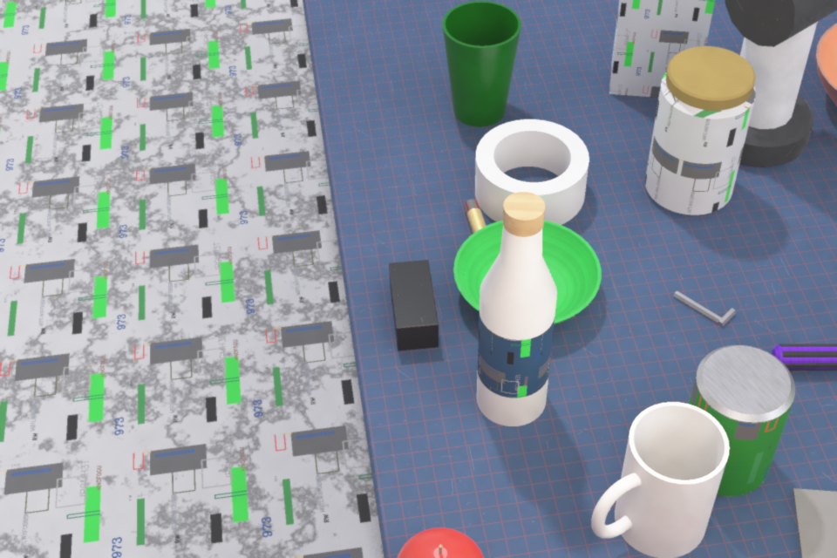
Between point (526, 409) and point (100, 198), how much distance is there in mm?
1360

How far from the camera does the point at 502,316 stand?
933 mm

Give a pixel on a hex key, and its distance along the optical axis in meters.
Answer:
(704, 310), 1.109 meters

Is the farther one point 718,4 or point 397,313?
point 718,4

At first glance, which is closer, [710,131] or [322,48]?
[710,131]

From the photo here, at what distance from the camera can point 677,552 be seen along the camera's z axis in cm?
94.1

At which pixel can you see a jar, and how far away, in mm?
(700, 130), 1114 mm

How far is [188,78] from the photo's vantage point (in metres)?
2.409

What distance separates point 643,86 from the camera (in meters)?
1.314

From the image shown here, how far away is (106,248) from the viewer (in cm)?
209.6

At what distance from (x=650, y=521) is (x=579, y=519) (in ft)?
0.241

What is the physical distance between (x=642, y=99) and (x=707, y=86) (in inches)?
8.70

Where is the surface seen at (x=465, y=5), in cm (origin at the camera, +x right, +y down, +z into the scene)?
(4.8, -28.1, 125.4)

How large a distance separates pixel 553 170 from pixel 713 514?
0.415 m

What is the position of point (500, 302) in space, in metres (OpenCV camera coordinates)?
(0.062, 0.018, 0.929)

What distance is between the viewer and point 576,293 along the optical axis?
1120 mm

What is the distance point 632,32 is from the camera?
126.5 cm

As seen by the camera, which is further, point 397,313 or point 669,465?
point 397,313

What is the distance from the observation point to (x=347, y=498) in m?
1.751
